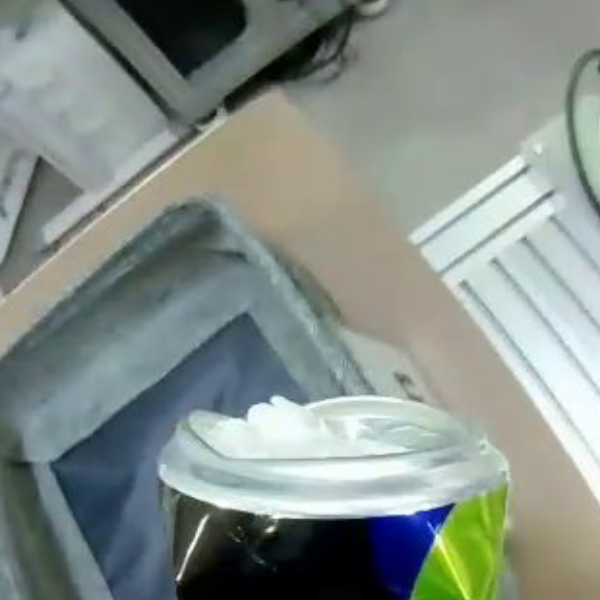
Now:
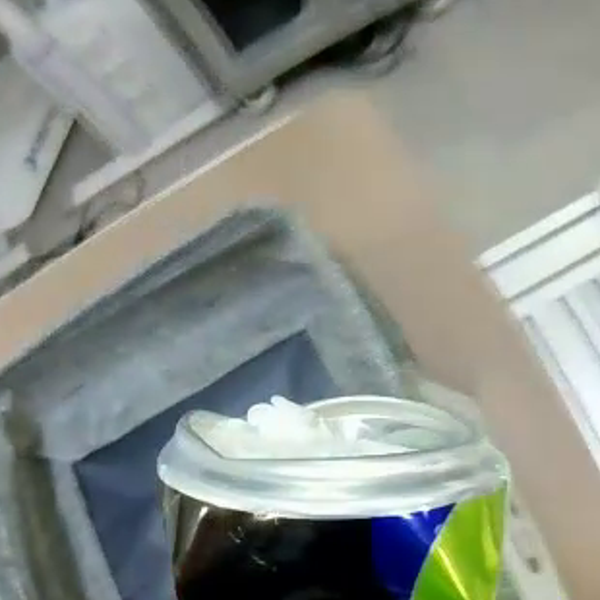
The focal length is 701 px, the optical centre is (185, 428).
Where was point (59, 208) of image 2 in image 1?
[30, 250]
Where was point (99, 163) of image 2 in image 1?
[65, 202]
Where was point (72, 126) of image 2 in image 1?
[35, 169]
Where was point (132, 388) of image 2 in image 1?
[98, 385]
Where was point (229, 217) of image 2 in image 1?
[165, 214]
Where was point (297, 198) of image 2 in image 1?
[230, 197]
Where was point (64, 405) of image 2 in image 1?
[40, 410]
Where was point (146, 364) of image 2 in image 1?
[108, 363]
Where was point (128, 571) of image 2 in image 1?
[111, 553]
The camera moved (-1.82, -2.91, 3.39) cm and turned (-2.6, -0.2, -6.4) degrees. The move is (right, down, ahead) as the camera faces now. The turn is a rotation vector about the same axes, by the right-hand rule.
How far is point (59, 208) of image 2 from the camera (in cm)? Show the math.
Same point in image 1: (30, 250)
Lens distortion: too large to triangulate
Depth ~ 169.4 cm
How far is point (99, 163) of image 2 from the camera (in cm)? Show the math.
Same point in image 1: (65, 202)
Lens distortion: too large to triangulate
Depth ~ 166.7 cm
